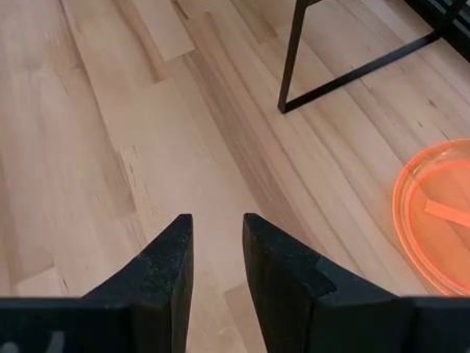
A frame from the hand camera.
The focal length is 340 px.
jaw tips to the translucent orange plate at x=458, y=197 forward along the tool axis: 0.180 m
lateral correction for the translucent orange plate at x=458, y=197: right
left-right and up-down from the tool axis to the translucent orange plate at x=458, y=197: 0.235 m to the right, then 0.076 m down
